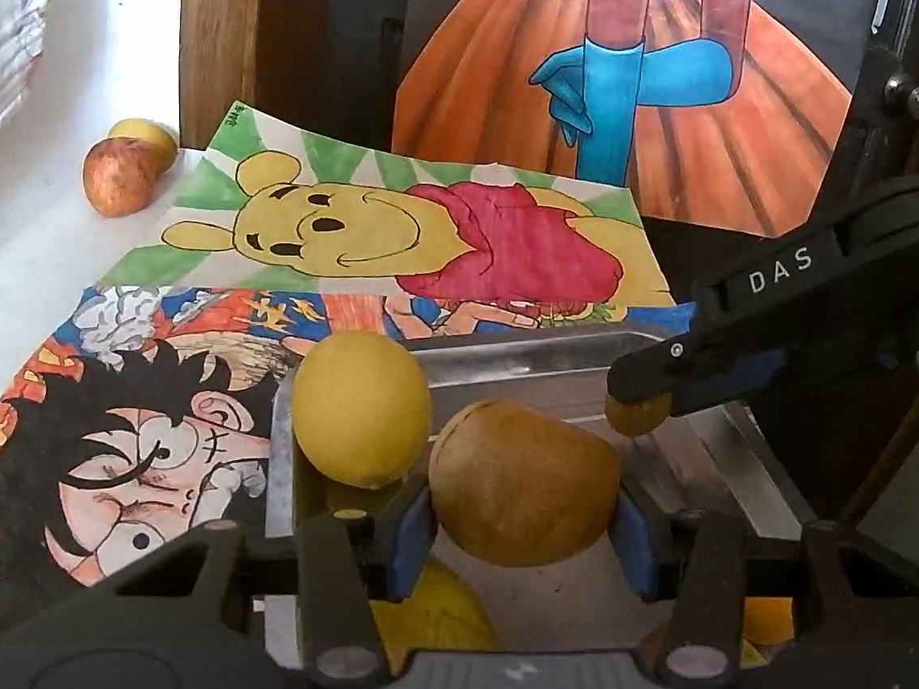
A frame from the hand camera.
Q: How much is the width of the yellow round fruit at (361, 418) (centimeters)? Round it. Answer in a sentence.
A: The real width of the yellow round fruit at (361, 418) is roughly 5 cm.
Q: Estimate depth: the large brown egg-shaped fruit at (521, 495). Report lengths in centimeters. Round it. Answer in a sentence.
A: Along the camera's viewing axis, the large brown egg-shaped fruit at (521, 495) is 12 cm out.
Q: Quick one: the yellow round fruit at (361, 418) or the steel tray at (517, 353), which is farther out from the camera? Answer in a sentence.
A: Of the steel tray at (517, 353) and the yellow round fruit at (361, 418), the more remote from the camera is the steel tray.
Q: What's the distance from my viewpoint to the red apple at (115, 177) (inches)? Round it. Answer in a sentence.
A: The distance between the lens and the red apple at (115, 177) is 14 in.
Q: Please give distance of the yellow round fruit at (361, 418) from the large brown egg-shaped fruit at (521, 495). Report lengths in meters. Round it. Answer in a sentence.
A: In the real scene, the yellow round fruit at (361, 418) and the large brown egg-shaped fruit at (521, 495) are separated by 0.09 m, point to point.
